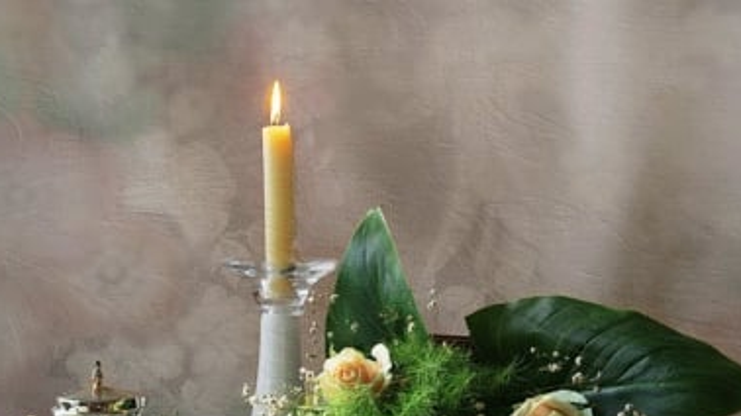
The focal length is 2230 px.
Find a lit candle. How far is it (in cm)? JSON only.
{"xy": [279, 187], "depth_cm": 173.9}
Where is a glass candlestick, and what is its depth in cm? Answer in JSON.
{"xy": [275, 358], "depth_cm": 177.4}
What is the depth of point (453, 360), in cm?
165.8
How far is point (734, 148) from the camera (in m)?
1.920
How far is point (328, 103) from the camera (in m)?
1.958
